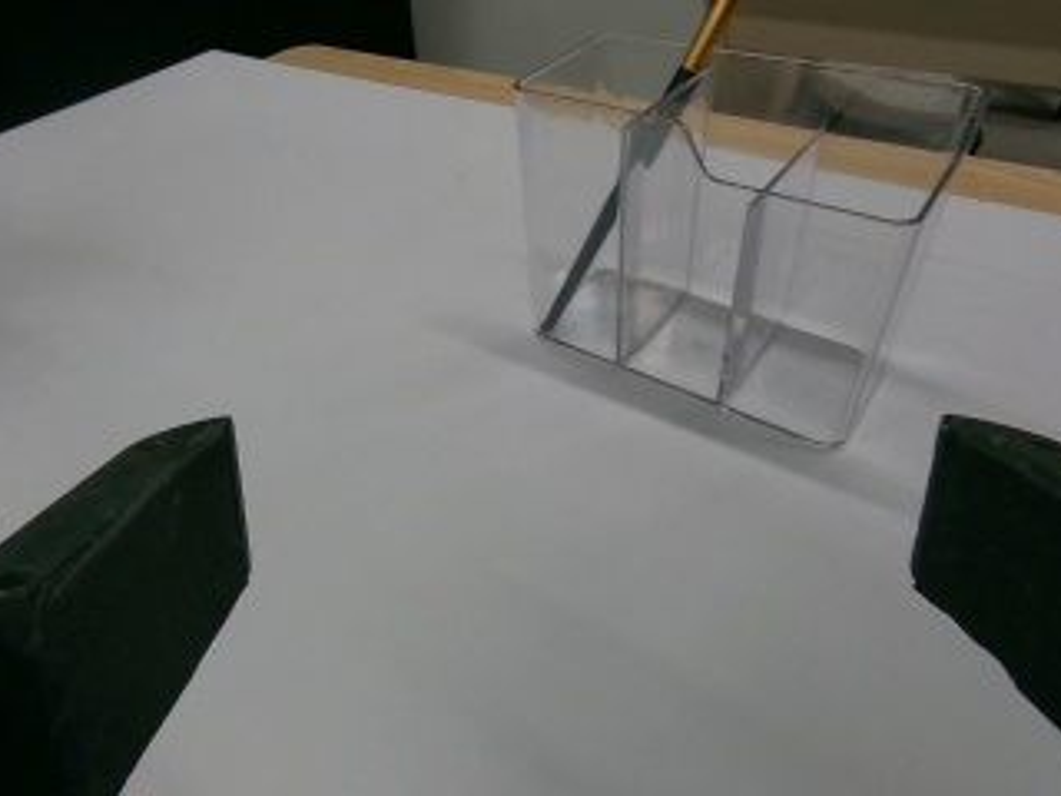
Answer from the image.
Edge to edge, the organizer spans 12.7 cm.
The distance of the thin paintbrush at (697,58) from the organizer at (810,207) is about 8.0 cm.
